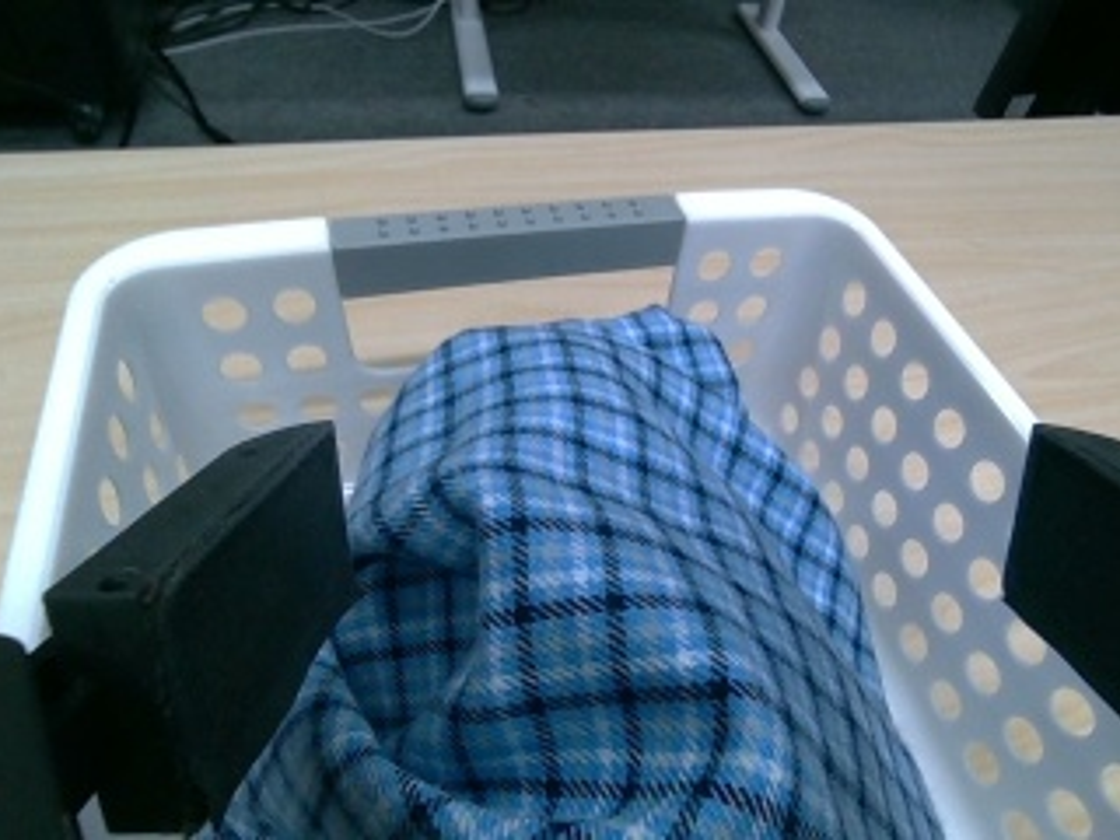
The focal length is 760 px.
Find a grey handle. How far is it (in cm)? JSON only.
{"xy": [509, 243], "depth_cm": 16.9}
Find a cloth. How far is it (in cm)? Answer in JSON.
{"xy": [600, 579], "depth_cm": 9.0}
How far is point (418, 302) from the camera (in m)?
0.258
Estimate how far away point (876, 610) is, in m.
0.193
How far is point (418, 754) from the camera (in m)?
0.090
